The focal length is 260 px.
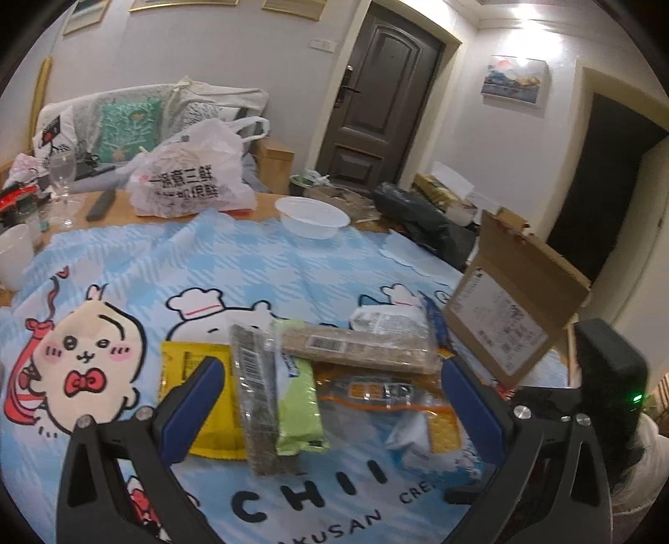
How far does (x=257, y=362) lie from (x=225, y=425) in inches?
2.41

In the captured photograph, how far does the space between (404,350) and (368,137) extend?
218.8cm

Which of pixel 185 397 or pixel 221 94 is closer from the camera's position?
pixel 185 397

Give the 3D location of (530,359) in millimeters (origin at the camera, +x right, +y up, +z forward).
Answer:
(238, -92, 232)

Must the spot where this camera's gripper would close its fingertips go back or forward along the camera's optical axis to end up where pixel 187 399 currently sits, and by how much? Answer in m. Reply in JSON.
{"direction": "back", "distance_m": 0.056}

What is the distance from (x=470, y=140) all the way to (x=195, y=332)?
2263 millimetres

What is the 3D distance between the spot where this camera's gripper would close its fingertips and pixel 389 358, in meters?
0.08

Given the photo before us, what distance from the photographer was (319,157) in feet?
6.28

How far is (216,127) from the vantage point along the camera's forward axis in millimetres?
326

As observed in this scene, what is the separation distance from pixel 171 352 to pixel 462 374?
0.20 metres

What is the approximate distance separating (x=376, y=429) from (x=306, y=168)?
1829 millimetres

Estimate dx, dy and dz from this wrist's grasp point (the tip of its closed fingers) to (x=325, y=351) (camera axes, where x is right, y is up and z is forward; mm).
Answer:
(-6, -20, 69)

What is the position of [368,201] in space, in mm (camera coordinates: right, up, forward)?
(87, 207, 622)

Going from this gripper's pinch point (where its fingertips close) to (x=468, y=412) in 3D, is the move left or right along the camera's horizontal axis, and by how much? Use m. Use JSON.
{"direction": "right", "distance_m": 0.052}

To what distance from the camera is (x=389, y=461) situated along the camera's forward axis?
0.16 metres

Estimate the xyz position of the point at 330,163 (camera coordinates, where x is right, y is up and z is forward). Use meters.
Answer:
(-0.029, 0.999, 1.983)

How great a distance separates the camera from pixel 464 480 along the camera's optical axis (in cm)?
14.2

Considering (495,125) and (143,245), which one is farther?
(495,125)

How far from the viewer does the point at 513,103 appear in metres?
1.20

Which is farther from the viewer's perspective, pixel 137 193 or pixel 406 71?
pixel 406 71

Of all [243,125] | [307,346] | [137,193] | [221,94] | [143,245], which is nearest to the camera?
[307,346]

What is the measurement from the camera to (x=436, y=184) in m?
0.55

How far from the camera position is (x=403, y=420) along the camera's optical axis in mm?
176

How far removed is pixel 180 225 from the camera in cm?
36.2

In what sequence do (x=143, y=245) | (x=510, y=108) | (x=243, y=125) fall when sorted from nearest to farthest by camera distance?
(x=143, y=245), (x=243, y=125), (x=510, y=108)

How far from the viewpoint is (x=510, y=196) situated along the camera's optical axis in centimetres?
141.5

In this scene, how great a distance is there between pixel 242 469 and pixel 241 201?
1.336 feet
